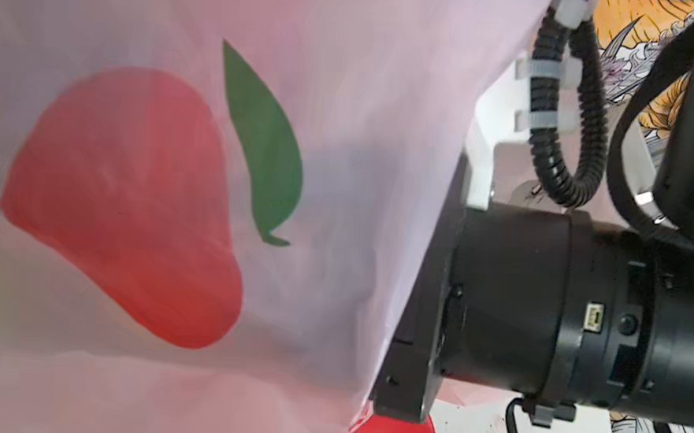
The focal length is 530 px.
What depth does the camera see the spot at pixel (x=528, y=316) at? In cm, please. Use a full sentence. In camera coordinates, the spot at pixel (x=528, y=316) has a depth of 13.8 centimetres.
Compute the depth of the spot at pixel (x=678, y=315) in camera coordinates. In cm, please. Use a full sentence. Relative to the camera, the spot at pixel (x=678, y=315) sits at a depth of 12.7 centimetres.
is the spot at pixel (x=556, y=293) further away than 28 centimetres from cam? No
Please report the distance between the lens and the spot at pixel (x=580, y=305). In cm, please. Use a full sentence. The camera is separated from the spot at pixel (x=580, y=305) by 13.4 centimetres.
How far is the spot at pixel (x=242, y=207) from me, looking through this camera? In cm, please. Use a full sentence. Looking through the camera, the spot at pixel (x=242, y=207) is about 11.7 centimetres away.
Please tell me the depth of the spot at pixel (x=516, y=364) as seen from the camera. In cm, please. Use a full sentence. Measured from the camera, the spot at pixel (x=516, y=364) is 14.2 centimetres away.
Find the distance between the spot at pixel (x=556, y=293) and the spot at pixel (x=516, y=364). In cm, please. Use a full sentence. The Euclidean distance from the spot at pixel (x=556, y=293) to the spot at pixel (x=516, y=364) measures 2.2 centimetres.
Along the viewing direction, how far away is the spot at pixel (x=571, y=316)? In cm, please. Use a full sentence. The distance from the camera to the spot at pixel (x=571, y=316) is 13.4 centimetres.
